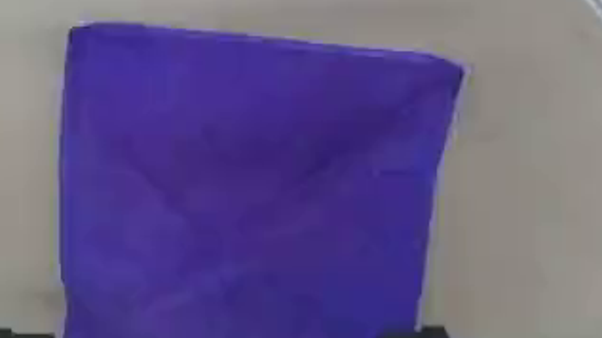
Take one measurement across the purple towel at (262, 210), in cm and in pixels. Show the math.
Physical size ≈ 28.8 cm
Endpoints: (62, 191), (428, 226)
Size in pixels = √((428 - 62)² + (226 - 191)²) = 368 px
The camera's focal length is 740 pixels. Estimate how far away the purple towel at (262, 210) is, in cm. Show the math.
Distance from the camera = focal length · physical size / size in pixels = 740 · 28.8 / 368 = 57.9 cm
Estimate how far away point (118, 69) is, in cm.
54.1
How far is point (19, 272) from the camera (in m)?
0.585
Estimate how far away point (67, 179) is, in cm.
56.4
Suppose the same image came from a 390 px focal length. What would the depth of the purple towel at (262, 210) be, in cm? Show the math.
Distance from the camera = focal length · physical size / size in pixels = 390 · 28.8 / 368 = 30.5 cm
